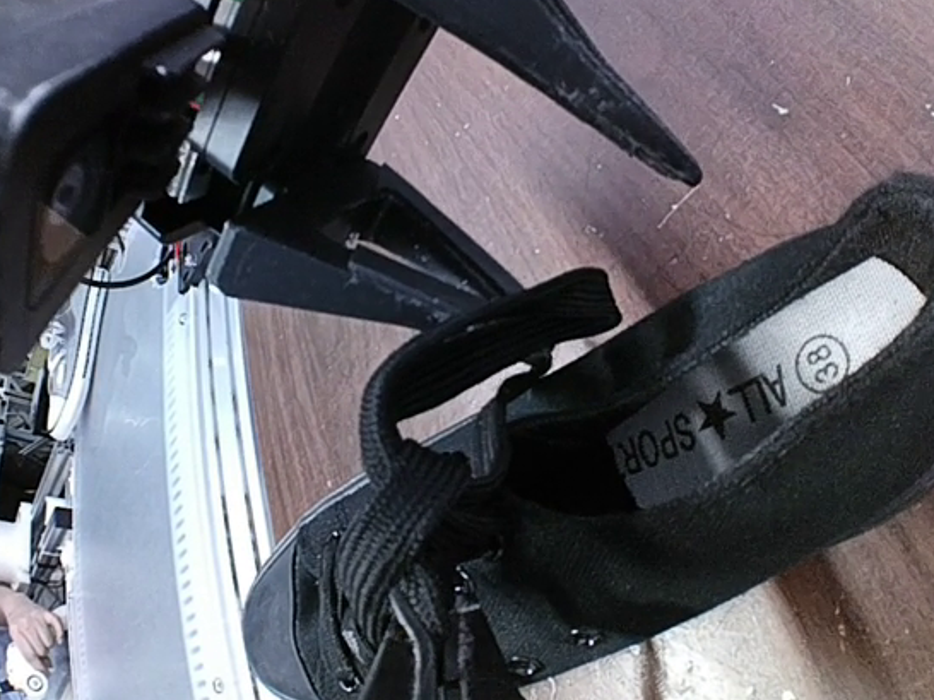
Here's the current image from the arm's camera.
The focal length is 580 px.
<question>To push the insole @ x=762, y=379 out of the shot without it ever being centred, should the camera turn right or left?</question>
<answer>left</answer>
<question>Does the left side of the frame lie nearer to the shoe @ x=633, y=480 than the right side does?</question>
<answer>no</answer>
